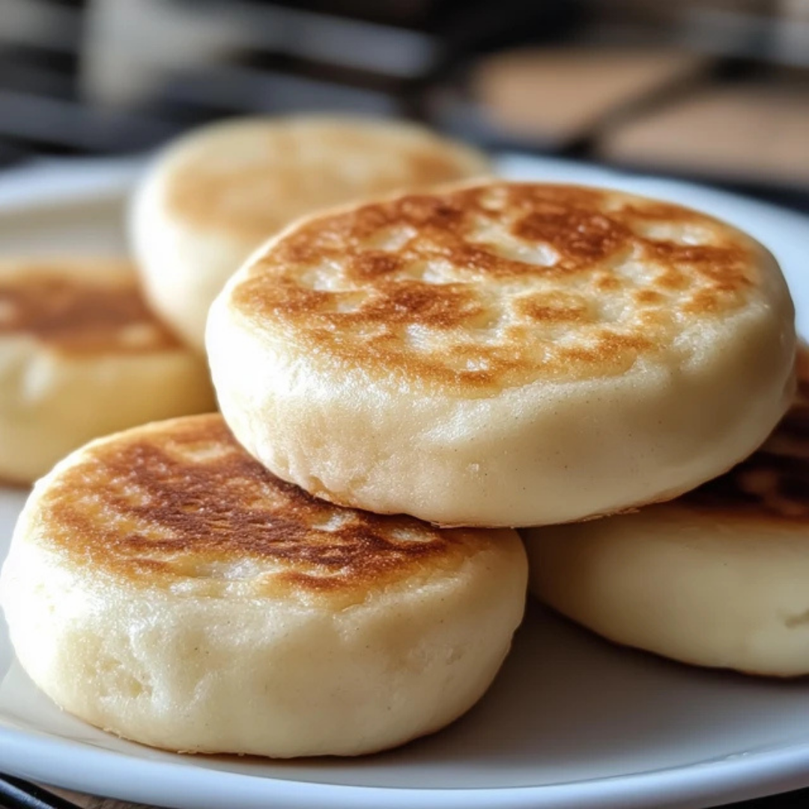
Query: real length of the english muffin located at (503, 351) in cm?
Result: about 8.9 cm
